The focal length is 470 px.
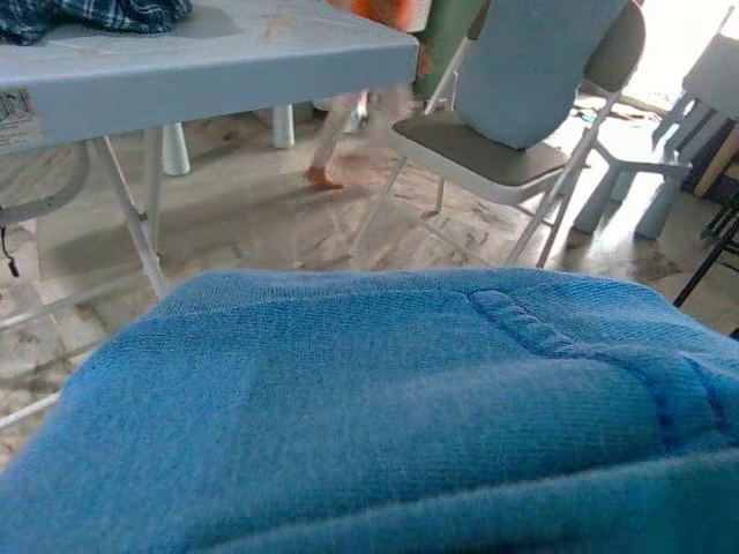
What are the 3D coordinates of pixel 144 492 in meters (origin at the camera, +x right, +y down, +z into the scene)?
(-0.021, 0.020, 0.042)

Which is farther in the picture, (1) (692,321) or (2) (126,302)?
(2) (126,302)

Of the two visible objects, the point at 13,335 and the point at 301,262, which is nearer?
the point at 13,335

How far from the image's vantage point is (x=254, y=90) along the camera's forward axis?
1.274ft

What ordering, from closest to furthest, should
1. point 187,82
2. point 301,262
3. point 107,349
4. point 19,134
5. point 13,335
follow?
point 107,349
point 19,134
point 187,82
point 13,335
point 301,262

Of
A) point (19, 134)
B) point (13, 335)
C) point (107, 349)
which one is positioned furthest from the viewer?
point (13, 335)

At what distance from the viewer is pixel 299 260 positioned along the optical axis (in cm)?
128.6

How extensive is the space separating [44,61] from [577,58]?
3.354ft

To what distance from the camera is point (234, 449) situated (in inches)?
1.81

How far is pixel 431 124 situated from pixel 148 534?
46.10 inches

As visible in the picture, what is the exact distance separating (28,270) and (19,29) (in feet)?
3.31

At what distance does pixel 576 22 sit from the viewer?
3.263 feet

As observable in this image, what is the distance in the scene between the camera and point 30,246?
119.3 cm

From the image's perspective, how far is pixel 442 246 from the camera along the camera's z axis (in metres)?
1.43

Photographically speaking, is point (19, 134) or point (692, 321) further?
point (19, 134)

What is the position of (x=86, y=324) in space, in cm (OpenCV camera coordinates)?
(-63.2, 10.9, 102.9)

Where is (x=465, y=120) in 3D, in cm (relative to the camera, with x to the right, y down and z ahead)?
(23.5, -38.9, 116.8)

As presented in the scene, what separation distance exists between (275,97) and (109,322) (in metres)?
0.85

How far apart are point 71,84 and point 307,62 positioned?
0.617 ft

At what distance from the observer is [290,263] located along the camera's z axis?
4.163ft

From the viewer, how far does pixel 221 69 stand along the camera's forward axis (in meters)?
0.36

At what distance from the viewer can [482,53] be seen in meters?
1.13

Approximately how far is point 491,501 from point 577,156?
3.781 feet
